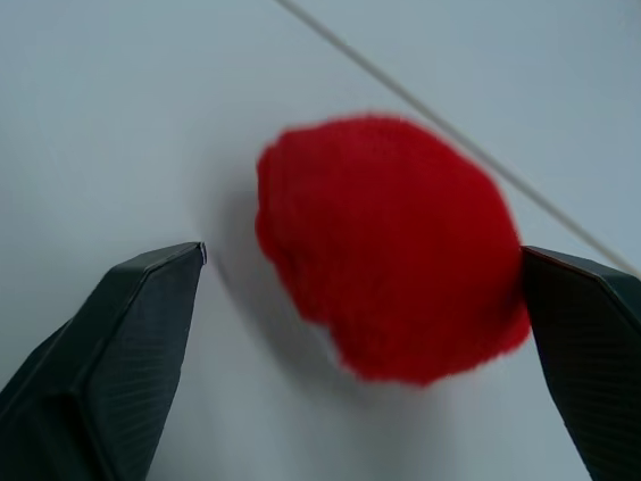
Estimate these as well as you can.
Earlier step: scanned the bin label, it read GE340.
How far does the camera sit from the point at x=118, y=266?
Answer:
0.074 metres
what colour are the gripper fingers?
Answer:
black
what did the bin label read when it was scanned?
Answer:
GE340
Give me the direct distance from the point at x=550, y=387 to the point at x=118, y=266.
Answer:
0.080 metres
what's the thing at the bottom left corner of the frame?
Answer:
a gripper finger
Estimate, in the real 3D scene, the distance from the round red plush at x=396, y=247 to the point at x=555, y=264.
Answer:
0.029 metres
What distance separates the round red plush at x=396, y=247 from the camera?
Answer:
0.086 metres
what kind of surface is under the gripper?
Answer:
a smooth white surface with a thin grey line
